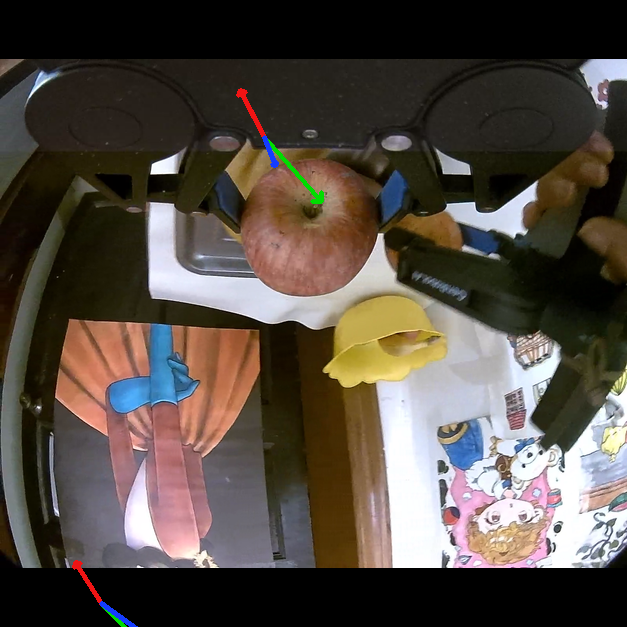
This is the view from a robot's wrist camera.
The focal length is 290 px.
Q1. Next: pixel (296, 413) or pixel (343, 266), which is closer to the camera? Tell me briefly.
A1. Pixel (343, 266) is nearer the lens.

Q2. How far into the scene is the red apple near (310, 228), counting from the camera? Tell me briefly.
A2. That's 112 mm.

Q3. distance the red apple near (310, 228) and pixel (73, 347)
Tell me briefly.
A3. approx 883 mm

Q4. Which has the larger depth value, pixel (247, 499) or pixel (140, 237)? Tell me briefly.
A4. Looks like pixel (140, 237).

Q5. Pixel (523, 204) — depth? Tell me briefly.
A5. Close to 302 mm.

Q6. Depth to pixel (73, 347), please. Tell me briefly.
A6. Maybe 636 mm.

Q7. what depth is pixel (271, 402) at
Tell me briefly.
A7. About 725 mm from the camera.

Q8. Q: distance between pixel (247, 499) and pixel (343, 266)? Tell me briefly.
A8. About 712 mm apart.

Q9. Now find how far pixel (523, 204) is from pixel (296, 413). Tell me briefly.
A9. 681 mm

